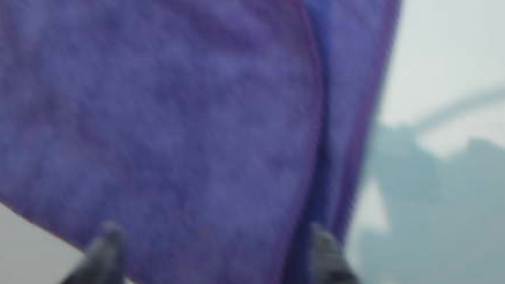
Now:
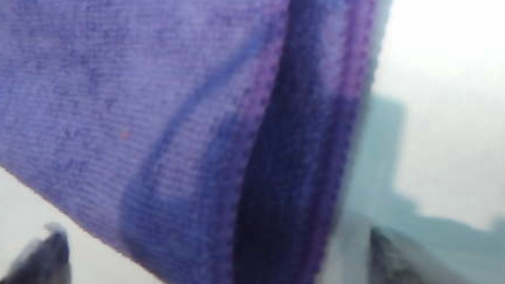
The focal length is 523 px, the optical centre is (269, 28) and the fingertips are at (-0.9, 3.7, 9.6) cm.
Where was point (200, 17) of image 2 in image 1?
[261, 163]
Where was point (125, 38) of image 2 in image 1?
[208, 173]
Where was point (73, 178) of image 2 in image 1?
[162, 263]
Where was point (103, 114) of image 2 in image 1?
[187, 220]
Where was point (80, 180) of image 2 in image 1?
[168, 264]
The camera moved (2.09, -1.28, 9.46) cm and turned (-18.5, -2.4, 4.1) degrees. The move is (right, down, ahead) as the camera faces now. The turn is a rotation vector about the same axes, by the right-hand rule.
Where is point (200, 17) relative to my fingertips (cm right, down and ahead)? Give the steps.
Same point in image 1: (261, 163)
Lens distortion: small
With the camera's turn undone = (261, 163) rotated by (18.5, 2.4, -4.1) degrees = (286, -9)
Parallax in x = 286 - 200 = 86 px
Pixels from centre = 286 - 269 = 17 px
Depth = (focal length · move right - pixels from centre · move ahead) / parallax = (523 · 2.09 - 17 · 9.46) / 86 = (1093.07 - 160.82) / 86 = 932.25 / 86 = 10.8 cm
Right of the camera = (x - centre x) · depth / focal length = (200 - 269) · 10.8 / 523 = -1.4 cm
Down from the camera = (y - centre y) · depth / focal length = (17 - 28) · 10.8 / 523 = -0.2 cm
Offset = (right, down, depth) - fingertips = (-1.4, -0.2, 10.8) - (-0.9, 3.7, 9.6) = (-0.5, -3.9, 1.2) cm
Between the fingers? no
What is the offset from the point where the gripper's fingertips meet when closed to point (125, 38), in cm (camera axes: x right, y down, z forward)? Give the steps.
Same point in image 1: (208, 173)
Lens distortion: small
With the camera's turn undone = (208, 173) rotated by (18.5, 2.4, -4.1) degrees = (236, 3)
Parallax in x = 236 - 125 = 111 px
Pixels from centre = 236 - 269 = -33 px
Depth = (focal length · move right - pixels from centre · move ahead) / parallax = (523 · 2.09 - (-33) · 9.46) / 111 = (1093.07 - (-312.18)) / 111 = 1405.25 / 111 = 12.7 cm
Right of the camera = (x - centre x) · depth / focal length = (125 - 269) · 12.7 / 523 = -3.5 cm
Down from the camera = (y - centre y) · depth / focal length = (38 - 28) · 12.7 / 523 = 0.2 cm
Offset = (right, down, depth) - fingertips = (-3.5, 0.2, 12.7) - (-0.9, 3.7, 9.6) = (-2.6, -3.5, 3.1) cm
Between the fingers? no
